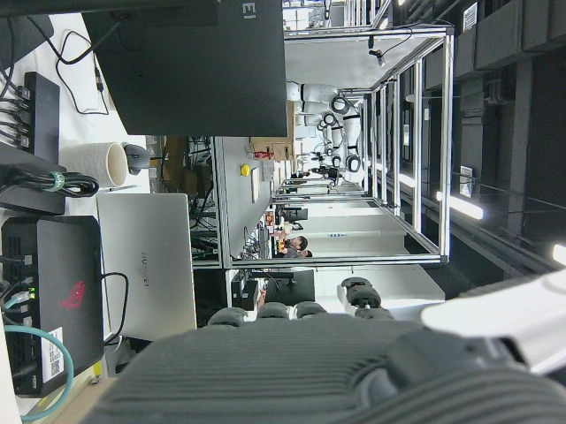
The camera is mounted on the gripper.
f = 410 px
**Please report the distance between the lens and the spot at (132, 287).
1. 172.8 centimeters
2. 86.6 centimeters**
2. 86.6 centimeters

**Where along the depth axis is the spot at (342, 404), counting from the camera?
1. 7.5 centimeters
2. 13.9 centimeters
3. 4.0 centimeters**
1. 7.5 centimeters

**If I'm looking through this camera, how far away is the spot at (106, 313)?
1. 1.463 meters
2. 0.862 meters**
2. 0.862 meters

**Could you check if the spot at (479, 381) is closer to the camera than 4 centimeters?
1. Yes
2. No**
2. No

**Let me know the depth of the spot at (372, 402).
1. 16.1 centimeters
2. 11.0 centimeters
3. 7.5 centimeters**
3. 7.5 centimeters

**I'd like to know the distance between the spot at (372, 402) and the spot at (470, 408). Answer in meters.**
0.017 meters

